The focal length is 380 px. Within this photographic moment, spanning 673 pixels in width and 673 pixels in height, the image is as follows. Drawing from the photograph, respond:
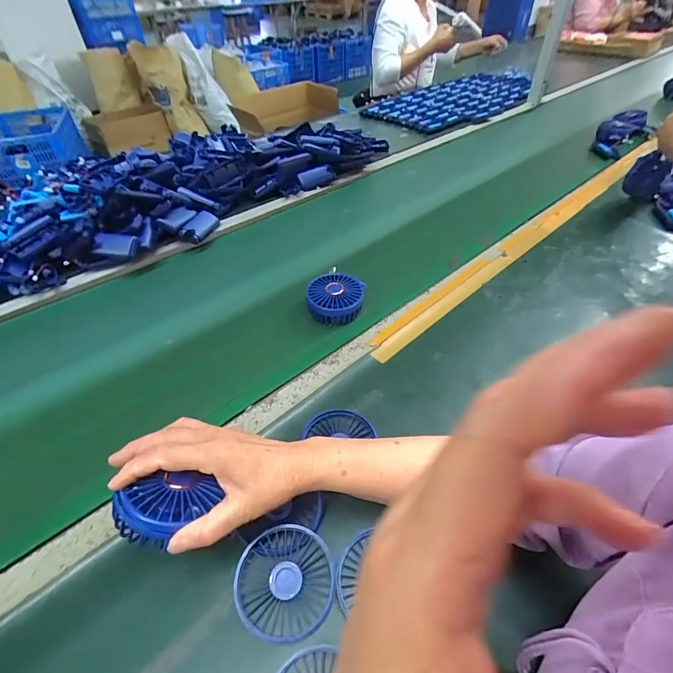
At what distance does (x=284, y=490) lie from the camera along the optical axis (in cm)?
31.3

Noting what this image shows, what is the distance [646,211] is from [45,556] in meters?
1.10

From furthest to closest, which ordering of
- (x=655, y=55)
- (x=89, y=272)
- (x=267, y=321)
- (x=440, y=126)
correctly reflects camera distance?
(x=655, y=55) → (x=440, y=126) → (x=89, y=272) → (x=267, y=321)

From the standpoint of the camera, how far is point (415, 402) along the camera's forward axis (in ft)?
1.62

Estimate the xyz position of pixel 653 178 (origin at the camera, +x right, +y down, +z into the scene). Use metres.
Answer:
(0.631, -0.314, 0.751)

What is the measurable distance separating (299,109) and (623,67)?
4.703 feet

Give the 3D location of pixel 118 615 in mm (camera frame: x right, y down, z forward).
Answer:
(-191, 246, 333)

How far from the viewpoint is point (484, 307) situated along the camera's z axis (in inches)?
23.57

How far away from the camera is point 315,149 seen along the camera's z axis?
0.87 meters

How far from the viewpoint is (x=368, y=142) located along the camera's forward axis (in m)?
1.02

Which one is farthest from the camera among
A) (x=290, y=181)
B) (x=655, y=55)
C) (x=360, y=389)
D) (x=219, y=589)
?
(x=655, y=55)

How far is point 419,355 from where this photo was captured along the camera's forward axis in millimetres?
532

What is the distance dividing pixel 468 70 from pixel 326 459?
2033mm

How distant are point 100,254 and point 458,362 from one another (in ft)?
2.06

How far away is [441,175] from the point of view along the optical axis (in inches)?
37.27

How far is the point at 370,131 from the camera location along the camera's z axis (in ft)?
3.79

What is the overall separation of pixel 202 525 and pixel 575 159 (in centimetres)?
130.9

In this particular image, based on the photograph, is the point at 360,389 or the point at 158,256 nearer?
the point at 360,389

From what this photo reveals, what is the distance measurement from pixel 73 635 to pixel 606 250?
91.2 cm

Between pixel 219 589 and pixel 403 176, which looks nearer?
pixel 219 589

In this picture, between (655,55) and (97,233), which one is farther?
(655,55)

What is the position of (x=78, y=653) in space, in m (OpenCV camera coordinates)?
(-0.216, 0.265, 0.317)

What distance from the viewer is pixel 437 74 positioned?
1.54m
